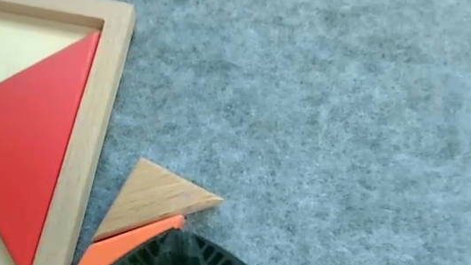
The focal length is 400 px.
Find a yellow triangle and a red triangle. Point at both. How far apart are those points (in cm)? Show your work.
Yellow triangle: pixel (153, 194), depth ≈ 14.2 cm
Red triangle: pixel (6, 135), depth ≈ 14.6 cm
Gap in the image plane ≈ 5.8 cm
Depth gap = 14.6 - 14.2 = 0.4 cm
Straight-line distance = √(gap in the image plane² + depth gap²) = √(5.8² + 0.4²) = 5.8 cm
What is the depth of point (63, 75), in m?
0.15
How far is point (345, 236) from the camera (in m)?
0.15
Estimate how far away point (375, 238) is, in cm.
15.1
